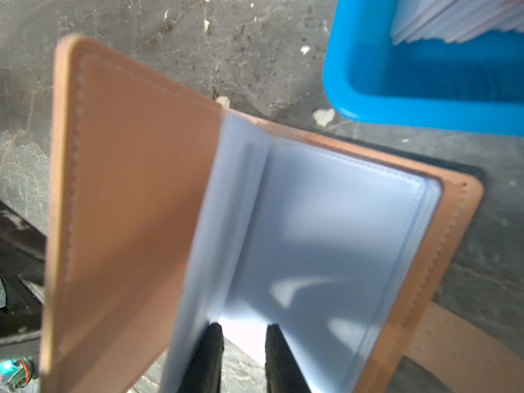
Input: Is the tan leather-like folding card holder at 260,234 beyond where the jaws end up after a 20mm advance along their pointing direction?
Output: Yes.
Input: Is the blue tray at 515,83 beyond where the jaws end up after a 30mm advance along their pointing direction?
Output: No.
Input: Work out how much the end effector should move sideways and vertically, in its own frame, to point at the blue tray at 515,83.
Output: The gripper should go 3.1in right and 3.3in up.
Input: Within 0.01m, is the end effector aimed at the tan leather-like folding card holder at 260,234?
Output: No.
